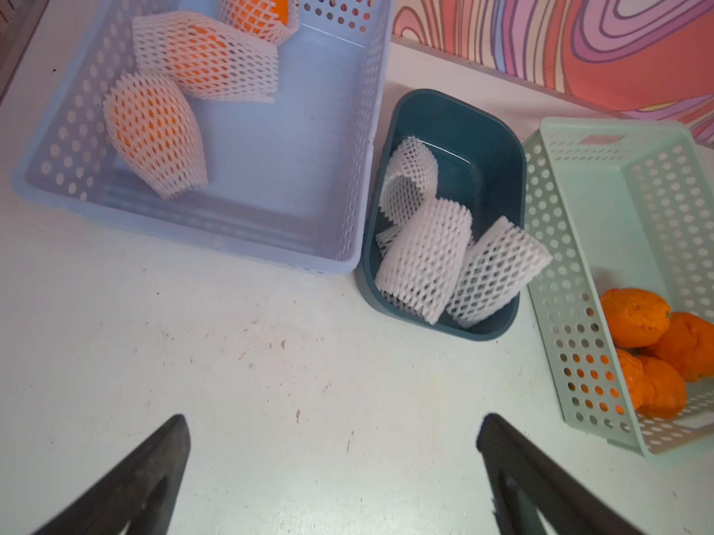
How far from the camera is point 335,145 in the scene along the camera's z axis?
1.172ft

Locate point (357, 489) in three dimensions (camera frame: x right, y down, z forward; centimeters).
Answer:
(-0.1, 19.5, 28.4)

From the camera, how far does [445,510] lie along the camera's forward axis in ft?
1.00

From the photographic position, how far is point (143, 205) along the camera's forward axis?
27.9 cm

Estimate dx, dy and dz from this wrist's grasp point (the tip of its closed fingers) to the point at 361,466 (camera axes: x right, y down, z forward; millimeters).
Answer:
(11, 128, 194)

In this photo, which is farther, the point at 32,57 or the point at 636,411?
the point at 636,411

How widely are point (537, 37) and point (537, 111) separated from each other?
0.318ft

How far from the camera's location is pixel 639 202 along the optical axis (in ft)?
1.58

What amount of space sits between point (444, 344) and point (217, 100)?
36.0 centimetres

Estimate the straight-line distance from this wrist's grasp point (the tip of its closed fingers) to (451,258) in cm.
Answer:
19.5

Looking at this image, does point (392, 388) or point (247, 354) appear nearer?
point (247, 354)

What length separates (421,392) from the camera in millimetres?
324

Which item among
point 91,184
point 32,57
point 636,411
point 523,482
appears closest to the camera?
point 523,482

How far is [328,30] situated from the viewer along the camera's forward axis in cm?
38.8

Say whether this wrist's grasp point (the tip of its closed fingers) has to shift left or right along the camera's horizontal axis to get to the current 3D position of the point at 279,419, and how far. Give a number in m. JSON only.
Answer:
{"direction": "left", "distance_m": 0.066}

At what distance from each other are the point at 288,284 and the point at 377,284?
0.10m

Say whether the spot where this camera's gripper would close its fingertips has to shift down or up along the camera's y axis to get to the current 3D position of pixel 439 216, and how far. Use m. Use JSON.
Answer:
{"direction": "up", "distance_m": 0.091}

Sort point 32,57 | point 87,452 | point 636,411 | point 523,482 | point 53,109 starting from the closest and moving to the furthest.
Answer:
1. point 523,482
2. point 53,109
3. point 87,452
4. point 32,57
5. point 636,411

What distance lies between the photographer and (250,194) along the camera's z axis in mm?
314

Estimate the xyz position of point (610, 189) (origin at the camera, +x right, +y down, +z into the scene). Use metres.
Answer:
(0.379, -0.111, 0.482)

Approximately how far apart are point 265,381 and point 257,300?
73 millimetres

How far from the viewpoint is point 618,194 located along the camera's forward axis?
0.48 metres

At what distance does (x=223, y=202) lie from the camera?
11.94 inches

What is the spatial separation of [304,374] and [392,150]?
26.4 centimetres

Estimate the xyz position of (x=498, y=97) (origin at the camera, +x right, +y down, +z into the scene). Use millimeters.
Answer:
(210, -239, 465)

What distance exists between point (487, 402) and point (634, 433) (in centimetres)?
12.0

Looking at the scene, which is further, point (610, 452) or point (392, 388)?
point (610, 452)
